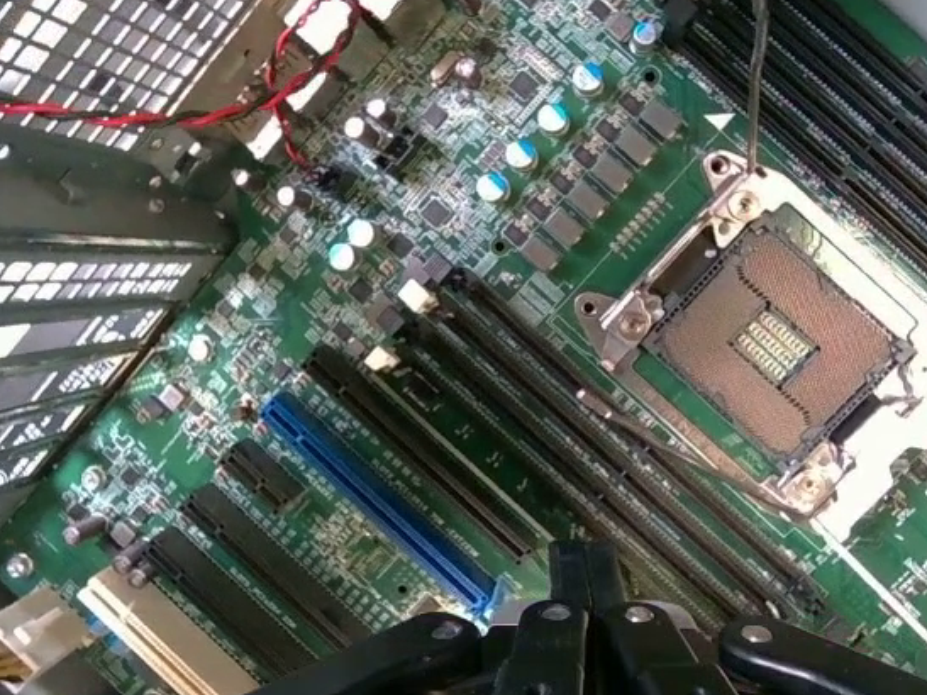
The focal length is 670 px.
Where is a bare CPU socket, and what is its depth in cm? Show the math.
Location: (775, 341)
Edges: (703, 275), (844, 414)
Apparent size = √((844 - 703)² + (414 - 275)²) = 198 px
True size ≈ 5.8 cm
Distance = focal length · true size / apparent size = 670 · 5.8 / 198 = 19.6 cm
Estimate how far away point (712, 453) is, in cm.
19.9
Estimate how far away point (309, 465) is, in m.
0.214
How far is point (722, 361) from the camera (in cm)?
19.7
